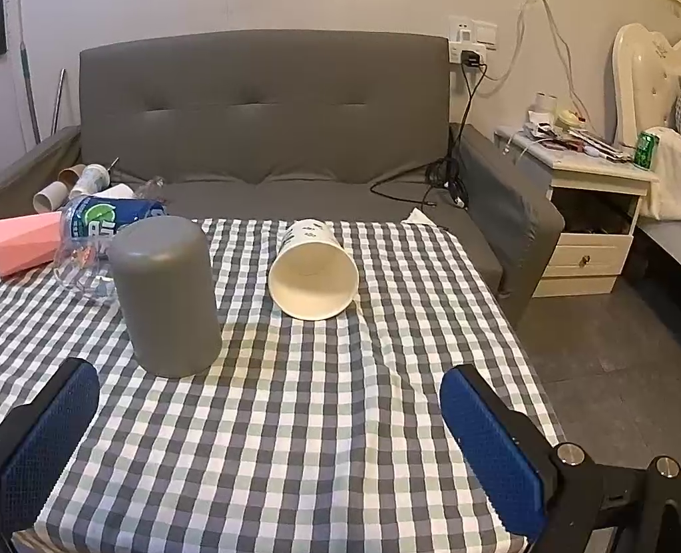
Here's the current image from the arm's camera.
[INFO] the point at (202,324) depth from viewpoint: 26.2 cm.
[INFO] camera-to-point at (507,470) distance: 7.5 cm.
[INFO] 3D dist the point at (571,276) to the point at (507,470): 133.0 cm.
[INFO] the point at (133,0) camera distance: 93.2 cm.
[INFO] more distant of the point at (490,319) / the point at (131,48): The point at (131,48).
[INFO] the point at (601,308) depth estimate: 117.8 cm.
